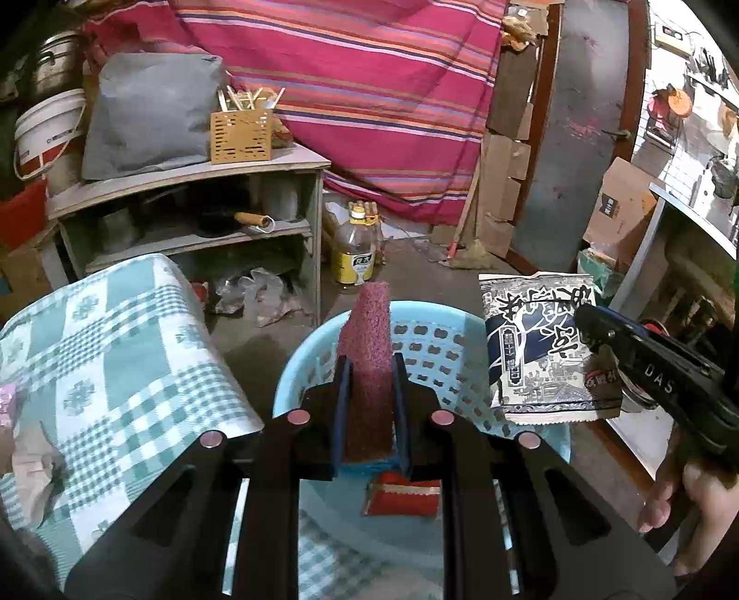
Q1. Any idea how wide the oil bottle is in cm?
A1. 16.0

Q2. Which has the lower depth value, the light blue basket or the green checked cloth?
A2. green checked cloth

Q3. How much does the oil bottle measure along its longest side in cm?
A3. 32.2

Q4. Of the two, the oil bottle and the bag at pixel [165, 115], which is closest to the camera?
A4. bag

